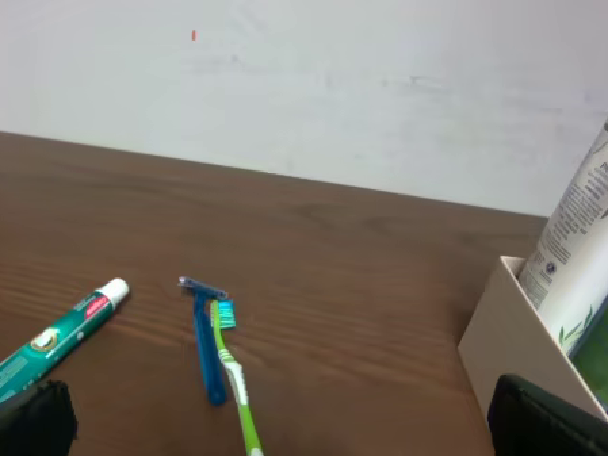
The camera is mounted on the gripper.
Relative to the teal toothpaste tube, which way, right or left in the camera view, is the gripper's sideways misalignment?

Right.

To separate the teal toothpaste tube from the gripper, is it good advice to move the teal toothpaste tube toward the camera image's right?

No.

